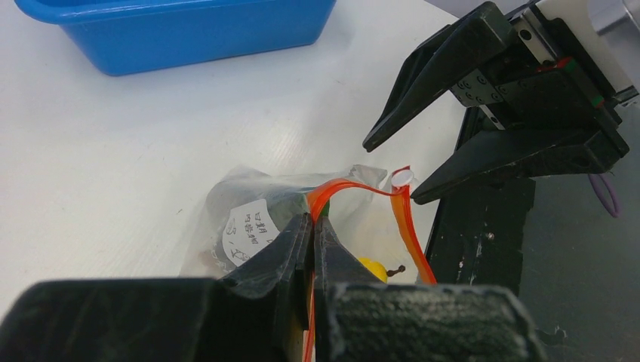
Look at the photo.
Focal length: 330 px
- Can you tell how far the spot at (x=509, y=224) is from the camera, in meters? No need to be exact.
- 0.48 m.
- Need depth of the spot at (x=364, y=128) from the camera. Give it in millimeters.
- 494 mm.
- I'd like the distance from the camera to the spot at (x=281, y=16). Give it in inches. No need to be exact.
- 17 in.
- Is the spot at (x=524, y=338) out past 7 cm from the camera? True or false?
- False.
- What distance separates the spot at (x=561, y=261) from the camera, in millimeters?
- 471 mm.
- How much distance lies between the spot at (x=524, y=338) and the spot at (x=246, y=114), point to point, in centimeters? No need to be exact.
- 46 cm.
